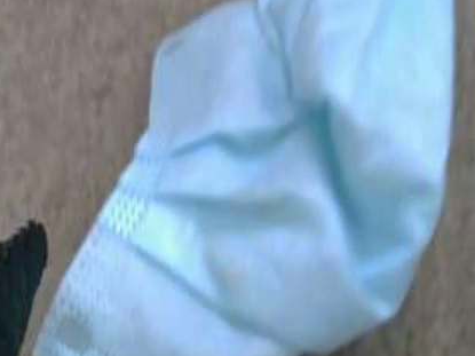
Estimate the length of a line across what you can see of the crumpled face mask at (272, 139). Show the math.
Physical size: about 8.0 cm
Edges: (151, 89), (440, 209)
Apparent size = sqrt((440 - 151)^2 + (209 - 89)^2) = 313 px
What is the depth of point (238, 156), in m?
0.134
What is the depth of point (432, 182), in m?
0.120
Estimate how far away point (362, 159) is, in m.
0.120
